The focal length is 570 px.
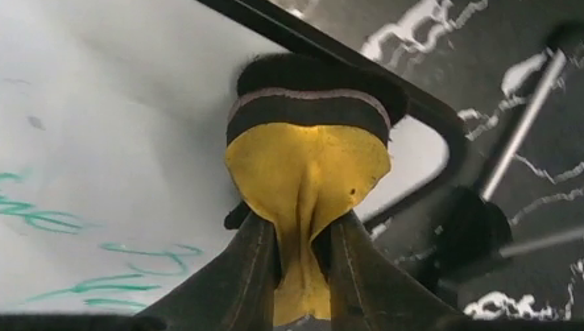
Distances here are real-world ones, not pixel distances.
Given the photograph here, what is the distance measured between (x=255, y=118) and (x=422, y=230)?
0.19 meters

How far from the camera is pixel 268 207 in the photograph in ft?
0.41

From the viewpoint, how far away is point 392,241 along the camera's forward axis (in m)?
0.29

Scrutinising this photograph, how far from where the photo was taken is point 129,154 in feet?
0.51

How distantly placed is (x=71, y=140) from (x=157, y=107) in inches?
1.02

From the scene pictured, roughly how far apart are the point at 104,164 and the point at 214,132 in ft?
0.11

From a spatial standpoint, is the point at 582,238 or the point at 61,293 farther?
the point at 582,238

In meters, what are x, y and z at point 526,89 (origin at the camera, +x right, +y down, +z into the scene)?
(0.115, -0.038, 0.275)

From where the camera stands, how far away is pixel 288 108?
121mm

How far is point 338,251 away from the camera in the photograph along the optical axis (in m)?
0.11

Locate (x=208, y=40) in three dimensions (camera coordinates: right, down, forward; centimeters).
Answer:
(-1.9, -2.9, 13.3)

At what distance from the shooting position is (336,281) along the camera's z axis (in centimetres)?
10.1

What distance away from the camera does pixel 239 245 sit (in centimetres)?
11.1

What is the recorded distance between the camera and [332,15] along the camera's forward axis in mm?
252

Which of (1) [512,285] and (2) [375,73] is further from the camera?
(1) [512,285]

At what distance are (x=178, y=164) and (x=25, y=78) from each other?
1.70 inches

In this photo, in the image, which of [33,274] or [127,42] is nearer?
[127,42]

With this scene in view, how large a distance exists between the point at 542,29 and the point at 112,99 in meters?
0.21

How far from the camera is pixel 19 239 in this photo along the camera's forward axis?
17.8cm

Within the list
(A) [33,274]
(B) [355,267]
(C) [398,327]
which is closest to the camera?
(C) [398,327]

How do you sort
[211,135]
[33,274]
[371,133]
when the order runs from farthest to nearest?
1. [33,274]
2. [211,135]
3. [371,133]

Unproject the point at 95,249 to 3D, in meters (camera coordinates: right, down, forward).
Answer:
(-0.061, 0.026, 0.181)

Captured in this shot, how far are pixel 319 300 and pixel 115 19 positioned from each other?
0.08 metres
